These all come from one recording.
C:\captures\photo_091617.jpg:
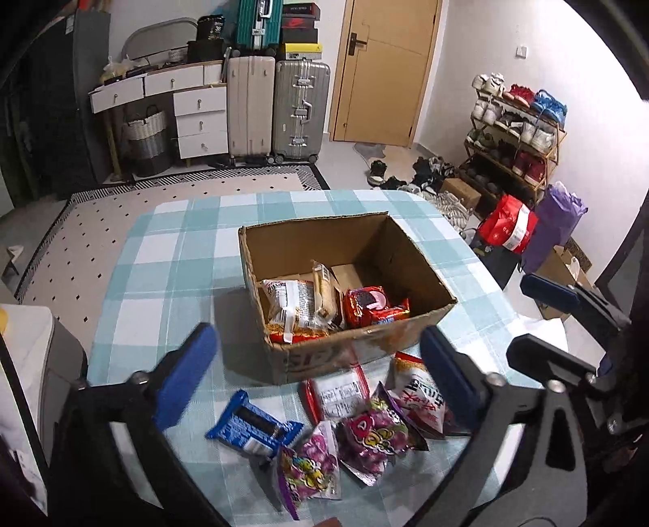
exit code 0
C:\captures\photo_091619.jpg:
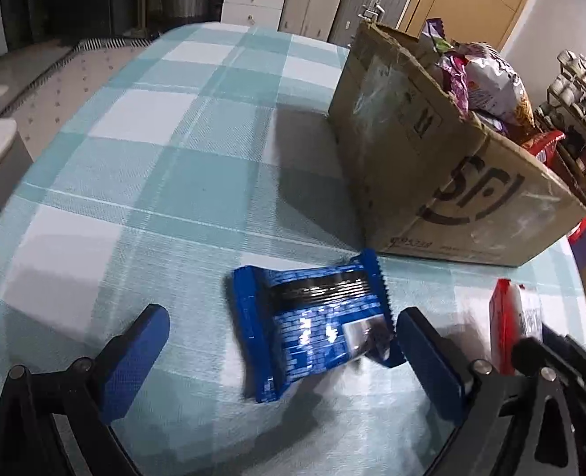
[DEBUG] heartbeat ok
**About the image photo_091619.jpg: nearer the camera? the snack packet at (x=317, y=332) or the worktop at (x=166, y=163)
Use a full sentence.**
Of the snack packet at (x=317, y=332) and the worktop at (x=166, y=163), the shallower in depth is the snack packet.

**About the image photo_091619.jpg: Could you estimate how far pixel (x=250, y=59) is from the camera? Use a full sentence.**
Seen from the camera, pixel (x=250, y=59) lies at a depth of 28.6 centimeters.

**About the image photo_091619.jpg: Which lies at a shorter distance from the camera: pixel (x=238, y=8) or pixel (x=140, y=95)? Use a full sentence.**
Looking at pixel (x=238, y=8) and pixel (x=140, y=95), what sits nearer the lens is pixel (x=140, y=95).

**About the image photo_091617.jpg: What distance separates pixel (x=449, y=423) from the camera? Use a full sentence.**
The z-distance from the camera to pixel (x=449, y=423) is 18.5 centimeters.

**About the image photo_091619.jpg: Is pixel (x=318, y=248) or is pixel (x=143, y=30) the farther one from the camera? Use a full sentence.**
Comparing pixel (x=318, y=248) with pixel (x=143, y=30), the object at greater depth is pixel (x=143, y=30).

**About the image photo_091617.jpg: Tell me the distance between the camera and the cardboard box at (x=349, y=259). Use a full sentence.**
As far as I can tell, the cardboard box at (x=349, y=259) is 36.9 centimeters from the camera.

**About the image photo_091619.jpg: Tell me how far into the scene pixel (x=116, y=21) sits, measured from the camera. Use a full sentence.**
Pixel (x=116, y=21) is at a depth of 104.3 centimeters.

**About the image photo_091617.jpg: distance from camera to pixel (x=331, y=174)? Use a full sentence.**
The photo places pixel (x=331, y=174) at a depth of 163.8 centimeters.

